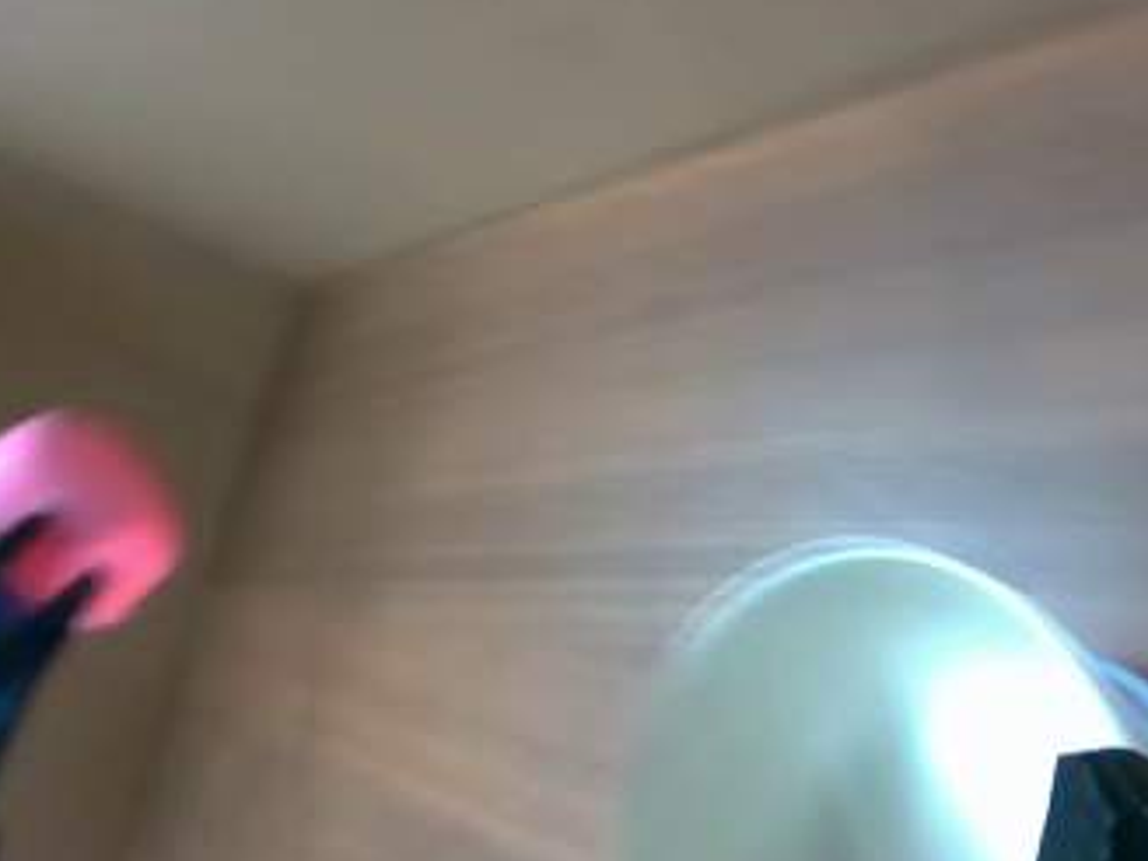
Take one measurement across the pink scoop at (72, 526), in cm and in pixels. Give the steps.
True size ≈ 6.9 cm
Endpoints: (10, 432), (131, 613)
Size in the image = sqrt((131 - 10)^2 + (613 - 432)^2) = 218 px
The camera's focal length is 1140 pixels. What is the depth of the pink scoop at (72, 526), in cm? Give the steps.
Distance = focal length * true size / size in the image = 1140 * 6.9 / 218 = 36.1 cm
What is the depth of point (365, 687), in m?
0.72
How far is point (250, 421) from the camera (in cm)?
100.7
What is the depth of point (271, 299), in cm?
102.6
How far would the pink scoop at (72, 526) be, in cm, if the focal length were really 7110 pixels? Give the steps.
Distance = focal length * true size / size in the image = 7110 * 6.9 / 218 = 225.0 cm
